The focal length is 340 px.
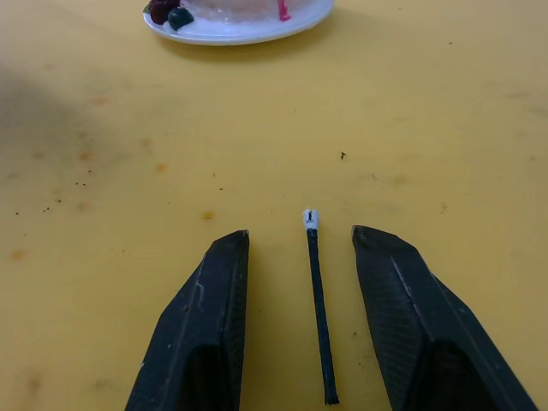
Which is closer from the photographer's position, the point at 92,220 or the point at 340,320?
the point at 340,320

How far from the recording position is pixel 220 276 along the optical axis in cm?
7.5

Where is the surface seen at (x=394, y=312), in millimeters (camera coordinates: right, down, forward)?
(25, 23, 69)

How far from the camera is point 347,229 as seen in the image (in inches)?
4.35

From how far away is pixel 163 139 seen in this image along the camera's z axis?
5.75 inches

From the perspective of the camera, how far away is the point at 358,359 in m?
0.09

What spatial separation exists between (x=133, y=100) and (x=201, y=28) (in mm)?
63

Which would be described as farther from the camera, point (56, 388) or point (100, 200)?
point (100, 200)

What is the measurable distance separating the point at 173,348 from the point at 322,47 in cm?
18.7

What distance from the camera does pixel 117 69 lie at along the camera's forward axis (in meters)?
0.19

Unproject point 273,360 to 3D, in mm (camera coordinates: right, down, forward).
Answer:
(0, 40, 85)

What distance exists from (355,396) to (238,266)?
0.138 ft

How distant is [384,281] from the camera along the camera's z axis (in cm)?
7.5

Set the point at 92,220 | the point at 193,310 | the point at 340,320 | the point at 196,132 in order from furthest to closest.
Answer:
the point at 196,132
the point at 92,220
the point at 340,320
the point at 193,310

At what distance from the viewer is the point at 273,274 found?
0.332ft

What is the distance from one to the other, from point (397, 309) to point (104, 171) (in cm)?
12.0

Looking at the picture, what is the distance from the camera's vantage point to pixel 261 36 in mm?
186
